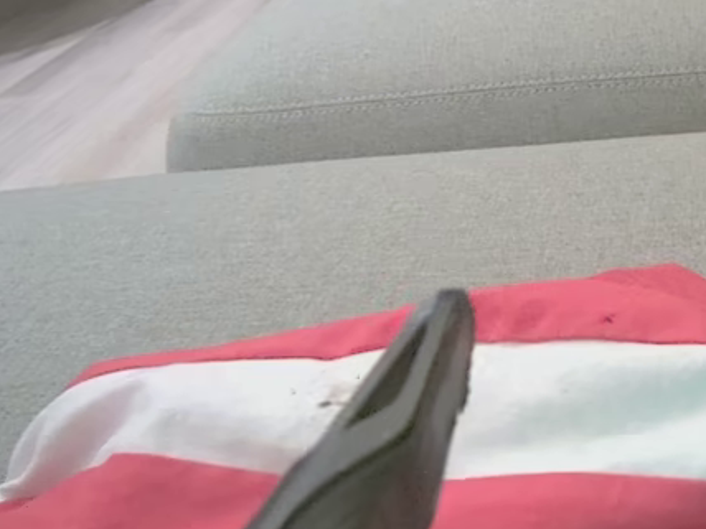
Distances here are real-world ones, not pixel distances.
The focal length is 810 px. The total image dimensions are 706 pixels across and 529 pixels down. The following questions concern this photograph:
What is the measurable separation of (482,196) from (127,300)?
16.1cm

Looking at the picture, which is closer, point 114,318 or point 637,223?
point 637,223

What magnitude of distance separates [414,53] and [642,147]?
0.949 ft

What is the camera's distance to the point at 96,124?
1755mm

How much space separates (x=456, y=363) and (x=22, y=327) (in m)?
0.343

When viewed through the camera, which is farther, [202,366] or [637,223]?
[637,223]

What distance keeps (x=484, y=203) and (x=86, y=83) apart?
1.735 meters

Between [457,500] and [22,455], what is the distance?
5.39 inches

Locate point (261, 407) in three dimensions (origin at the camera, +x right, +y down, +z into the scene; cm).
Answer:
(-2.0, 3.4, 20.8)

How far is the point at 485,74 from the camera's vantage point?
24.47 inches

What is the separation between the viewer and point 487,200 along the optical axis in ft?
1.287

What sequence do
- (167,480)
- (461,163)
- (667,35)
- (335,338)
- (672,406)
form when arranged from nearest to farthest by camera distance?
(672,406) → (167,480) → (335,338) → (461,163) → (667,35)

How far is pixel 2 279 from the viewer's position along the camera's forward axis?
18.05 inches

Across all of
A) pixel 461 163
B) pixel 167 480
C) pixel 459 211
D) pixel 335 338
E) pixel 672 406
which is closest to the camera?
pixel 672 406

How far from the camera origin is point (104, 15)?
2435 mm

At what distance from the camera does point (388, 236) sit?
38.6 cm

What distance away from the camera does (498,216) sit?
37.2 cm

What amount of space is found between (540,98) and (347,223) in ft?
0.838

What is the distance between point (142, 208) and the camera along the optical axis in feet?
1.627

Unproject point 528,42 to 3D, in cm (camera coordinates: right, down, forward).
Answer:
(13.1, -17.4, 62.2)

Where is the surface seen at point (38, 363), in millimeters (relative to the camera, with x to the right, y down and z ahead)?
(-119, 39, 377)

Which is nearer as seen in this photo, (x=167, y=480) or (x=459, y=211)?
(x=167, y=480)

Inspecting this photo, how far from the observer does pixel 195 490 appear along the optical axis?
20.3 cm
